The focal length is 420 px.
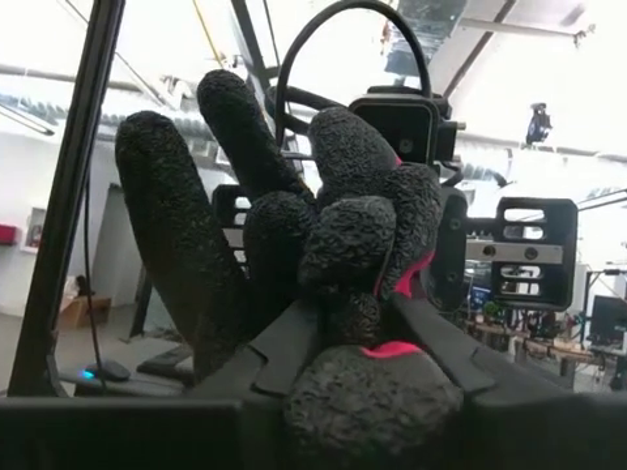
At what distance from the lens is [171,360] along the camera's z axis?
50.23 inches

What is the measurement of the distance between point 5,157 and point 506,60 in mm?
5804

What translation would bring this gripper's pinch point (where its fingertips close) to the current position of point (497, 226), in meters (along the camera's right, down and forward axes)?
(0.087, -0.024, 0.115)

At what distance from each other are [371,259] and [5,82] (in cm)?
617.3

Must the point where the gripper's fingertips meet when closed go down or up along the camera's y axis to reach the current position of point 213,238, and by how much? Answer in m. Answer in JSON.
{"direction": "up", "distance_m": 0.018}

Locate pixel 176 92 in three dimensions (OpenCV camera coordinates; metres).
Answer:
(-1.512, -1.586, 4.674)

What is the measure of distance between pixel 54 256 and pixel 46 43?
15.749 feet

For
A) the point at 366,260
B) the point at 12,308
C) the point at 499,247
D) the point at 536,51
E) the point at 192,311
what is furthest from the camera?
the point at 12,308

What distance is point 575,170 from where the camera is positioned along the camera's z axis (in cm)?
471.1

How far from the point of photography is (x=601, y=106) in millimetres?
3852

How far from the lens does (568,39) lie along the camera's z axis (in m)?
3.318

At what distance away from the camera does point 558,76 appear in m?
3.675

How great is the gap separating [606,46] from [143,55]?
4231 millimetres

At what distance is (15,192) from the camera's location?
5.254 meters

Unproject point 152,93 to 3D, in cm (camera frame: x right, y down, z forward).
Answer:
(-176.4, -155.2, 461.1)

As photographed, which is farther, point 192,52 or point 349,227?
point 192,52

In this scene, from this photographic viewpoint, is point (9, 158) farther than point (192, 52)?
Yes

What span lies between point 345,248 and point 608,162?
5558mm

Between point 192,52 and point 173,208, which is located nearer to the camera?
point 173,208

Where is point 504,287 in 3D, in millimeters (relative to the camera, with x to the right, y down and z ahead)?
(104, 29, 227)

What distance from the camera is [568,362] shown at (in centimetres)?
463.5

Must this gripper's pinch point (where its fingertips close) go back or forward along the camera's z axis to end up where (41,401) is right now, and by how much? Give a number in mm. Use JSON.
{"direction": "back", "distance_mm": 75}

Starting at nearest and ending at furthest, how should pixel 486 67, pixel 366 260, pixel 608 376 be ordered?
pixel 366 260, pixel 486 67, pixel 608 376

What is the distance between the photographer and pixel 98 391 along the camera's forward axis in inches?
42.05

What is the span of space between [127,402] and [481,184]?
208.71 inches

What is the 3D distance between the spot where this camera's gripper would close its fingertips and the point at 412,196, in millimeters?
39

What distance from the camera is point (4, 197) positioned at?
5203 mm
